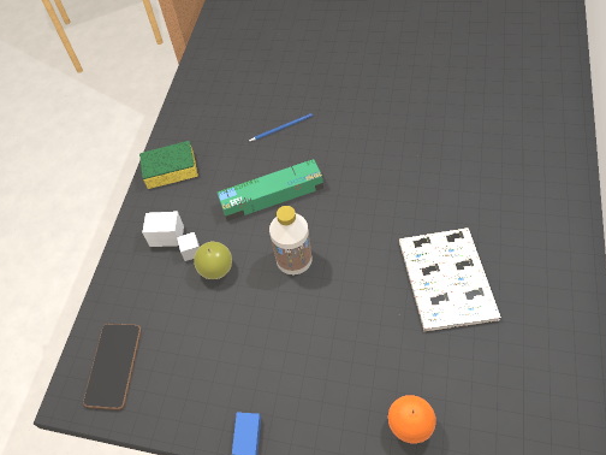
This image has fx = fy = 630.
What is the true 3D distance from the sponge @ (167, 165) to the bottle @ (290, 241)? Around 35.0 cm, point to point.
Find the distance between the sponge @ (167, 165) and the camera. I'd say 122.4 cm.
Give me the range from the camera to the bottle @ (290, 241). Its depth is about 102.3 cm.
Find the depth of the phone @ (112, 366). Maybe 102.6 cm.
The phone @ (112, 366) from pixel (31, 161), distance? Around 167.3 cm.
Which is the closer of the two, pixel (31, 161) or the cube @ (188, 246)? Going with the cube @ (188, 246).
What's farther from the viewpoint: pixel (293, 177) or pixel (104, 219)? I think pixel (104, 219).
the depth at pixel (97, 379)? It's about 101.5 cm away.
